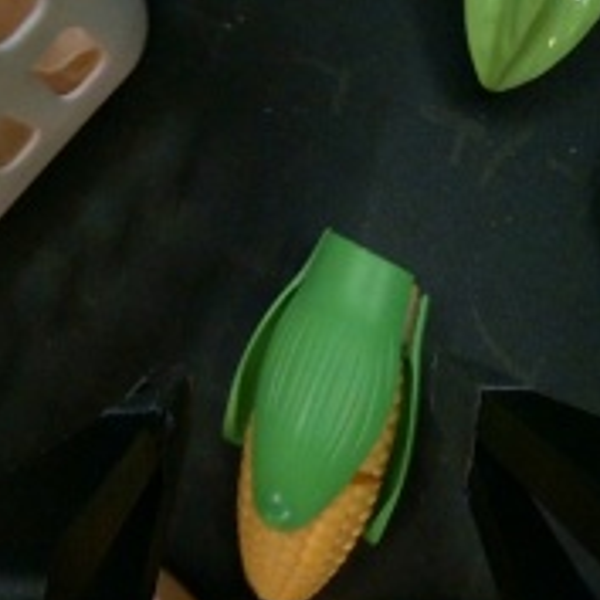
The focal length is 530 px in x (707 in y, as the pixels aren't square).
**Question:** The corn at (330, 425) to the spot at (588, 188), how far (centimetres)? No need to be exact. Digits only. Don't guess: give None if it isn't shown.
**Answer:** 10

**Question:** What's the z-distance of the spot at (137, 238) from the camera (centimetres)? No need to be exact. Digits only.
**Answer:** 19

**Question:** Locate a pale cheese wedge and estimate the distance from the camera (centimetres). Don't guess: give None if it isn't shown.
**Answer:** None

